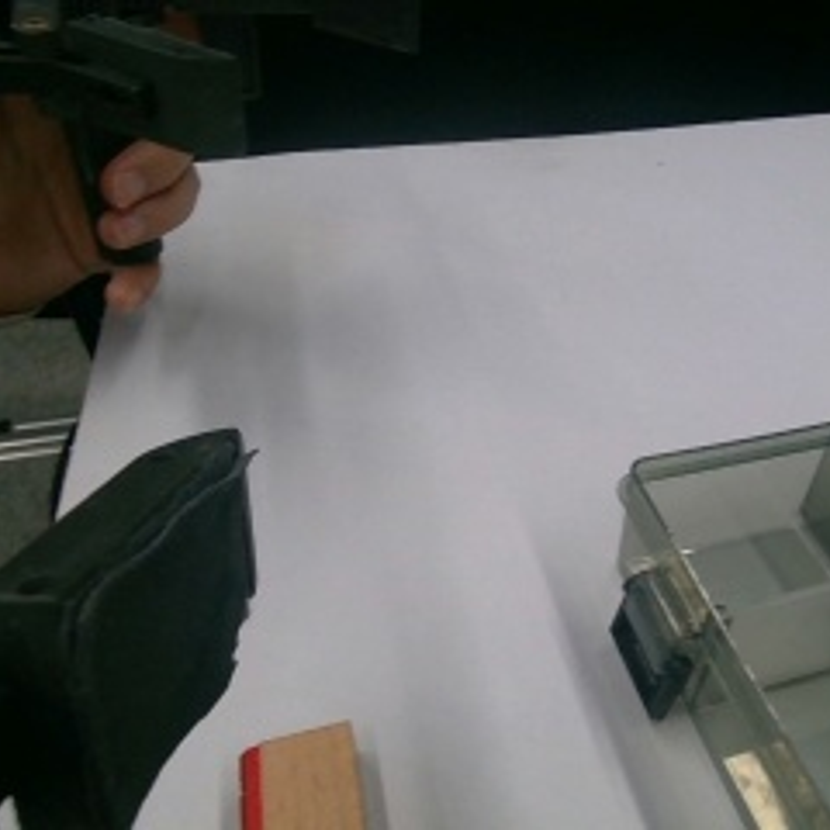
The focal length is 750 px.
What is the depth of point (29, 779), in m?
0.061
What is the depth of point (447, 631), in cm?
20.6
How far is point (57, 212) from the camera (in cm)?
28.4
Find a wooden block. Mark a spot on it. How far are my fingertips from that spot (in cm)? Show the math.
Where the fingertips would meet: pixel (563, 458), depth ≈ 11.2 cm
Wooden block: pixel (299, 769), depth ≈ 16.2 cm
Ahead = object depth - fingertip depth = 16.2 - 11.2 = 5.0 cm
Right of the fingertips ≈ -5.3 cm
Down from the fingertips ≈ 7.0 cm
Distance = √(ahead² + right² + down²) = √(5.0² + (-5.3)² + 7.0²) = 10.1 cm
